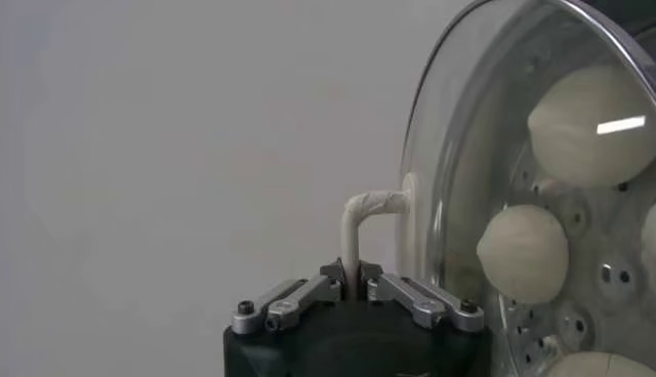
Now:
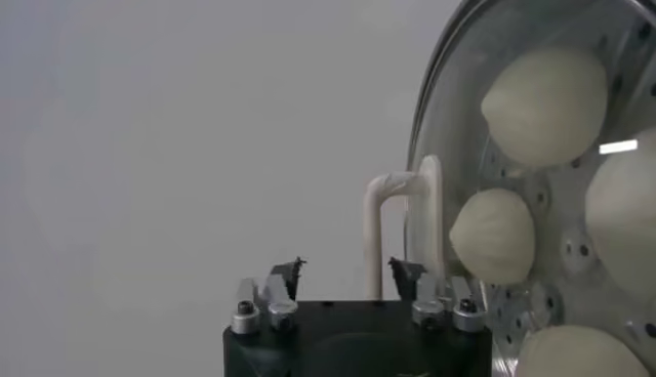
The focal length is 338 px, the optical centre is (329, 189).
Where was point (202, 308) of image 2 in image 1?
[212, 299]
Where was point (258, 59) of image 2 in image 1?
[286, 55]
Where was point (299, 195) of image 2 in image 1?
[318, 193]
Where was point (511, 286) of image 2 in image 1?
[536, 306]
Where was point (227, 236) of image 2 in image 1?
[242, 229]
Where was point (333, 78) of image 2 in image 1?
[360, 78]
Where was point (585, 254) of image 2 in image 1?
[626, 281]
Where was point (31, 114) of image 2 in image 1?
[59, 93]
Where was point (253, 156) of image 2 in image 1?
[274, 151]
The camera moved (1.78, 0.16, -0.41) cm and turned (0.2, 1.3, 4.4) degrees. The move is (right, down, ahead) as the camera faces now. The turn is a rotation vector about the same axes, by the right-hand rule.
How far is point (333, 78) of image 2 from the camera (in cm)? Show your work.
Match in image 1: (360, 78)
Lens distortion: small
With the camera's turn undone = (360, 78) rotated by (-0.2, -1.3, -4.4) degrees = (344, 78)
Disparity in x = 344 - 333 = 11 px
Pixels from centre = 344 - 329 = 15 px
Depth = (focal length * move right - pixels from centre * move ahead) / disparity = (338 * 1.78 - 15 * (-0.41)) / 11 = (601.64 - (-6.15)) / 11 = 607.79 / 11 = 55.3 cm
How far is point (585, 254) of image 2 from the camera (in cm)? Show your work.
Match in image 1: (626, 281)
Lens distortion: small
With the camera's turn undone = (626, 281) rotated by (-0.2, -1.3, -4.4) degrees = (619, 258)
Disparity in x = 619 - 585 = 34 px
Pixels from centre = 619 - 329 = 290 px
Depth = (focal length * move right - pixels from centre * move ahead) / disparity = (338 * 1.78 - 290 * (-0.41)) / 34 = (601.64 - (-118.9)) / 34 = 720.54 / 34 = 21.2 cm
